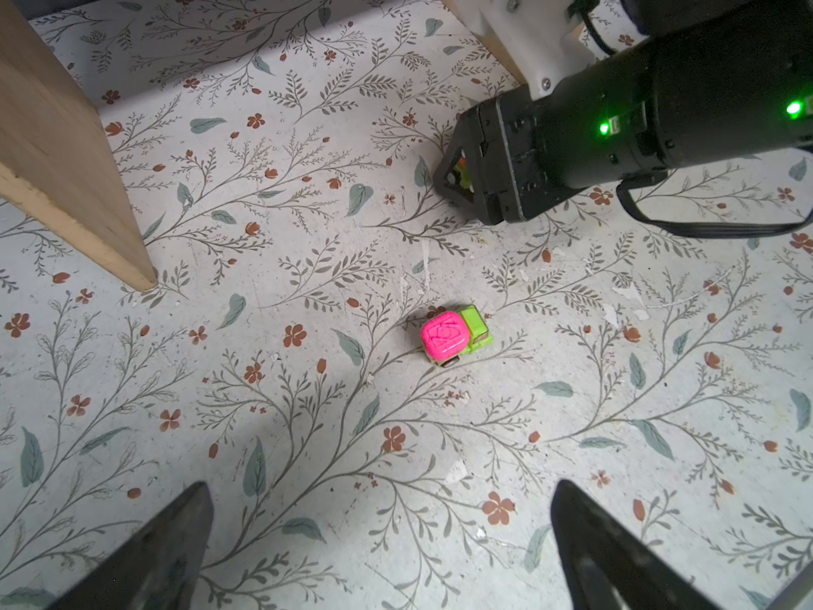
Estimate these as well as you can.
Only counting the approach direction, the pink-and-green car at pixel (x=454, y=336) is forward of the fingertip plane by one hundred twenty-one millimetres.
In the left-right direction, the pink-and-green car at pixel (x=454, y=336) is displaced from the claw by forty-eight millimetres to the right.
